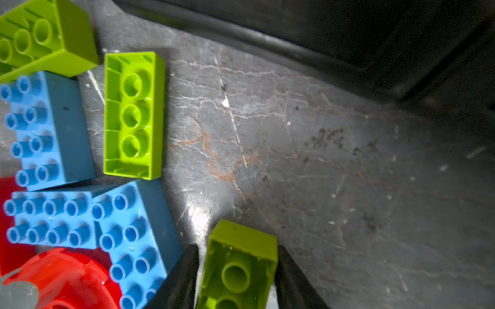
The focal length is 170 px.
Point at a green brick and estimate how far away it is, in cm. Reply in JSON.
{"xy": [134, 71], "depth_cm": 9.9}
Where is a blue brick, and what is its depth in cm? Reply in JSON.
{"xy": [52, 149], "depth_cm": 10.2}
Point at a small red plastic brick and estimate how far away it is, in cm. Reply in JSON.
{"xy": [73, 282], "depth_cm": 11.4}
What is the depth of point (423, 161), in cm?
8.0
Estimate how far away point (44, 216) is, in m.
0.106
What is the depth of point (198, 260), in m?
0.079
